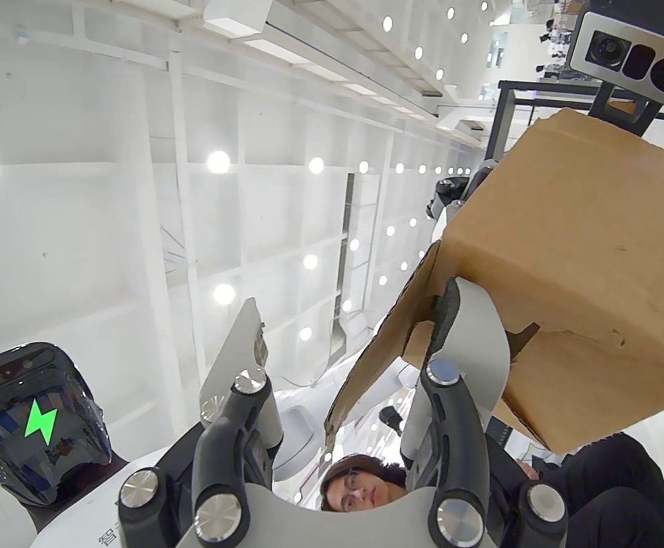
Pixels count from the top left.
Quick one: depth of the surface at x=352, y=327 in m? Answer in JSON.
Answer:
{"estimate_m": 5.93}
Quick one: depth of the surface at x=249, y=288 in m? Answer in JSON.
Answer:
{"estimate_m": 4.29}
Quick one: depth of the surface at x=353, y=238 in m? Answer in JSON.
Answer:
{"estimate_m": 5.51}
